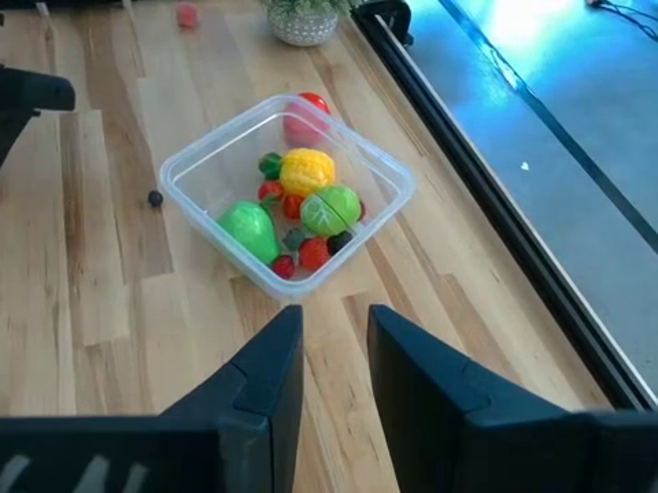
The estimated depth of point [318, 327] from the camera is 385 mm.
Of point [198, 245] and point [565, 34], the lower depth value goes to point [198, 245].
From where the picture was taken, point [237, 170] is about 443 mm away.
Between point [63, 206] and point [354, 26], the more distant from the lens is point [354, 26].
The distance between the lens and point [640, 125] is 2316 mm.
